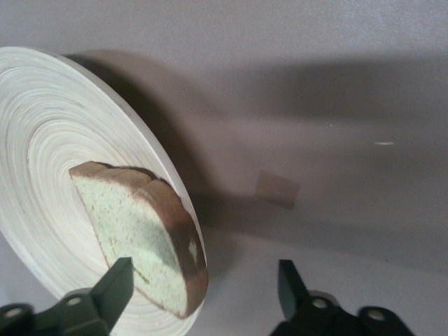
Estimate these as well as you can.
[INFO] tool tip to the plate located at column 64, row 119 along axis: 0.081 m
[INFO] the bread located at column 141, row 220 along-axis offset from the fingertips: 0.015 m
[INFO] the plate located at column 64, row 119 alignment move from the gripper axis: left: 0.127 m and up: 0.094 m
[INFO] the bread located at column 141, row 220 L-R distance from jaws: left: 0.044 m
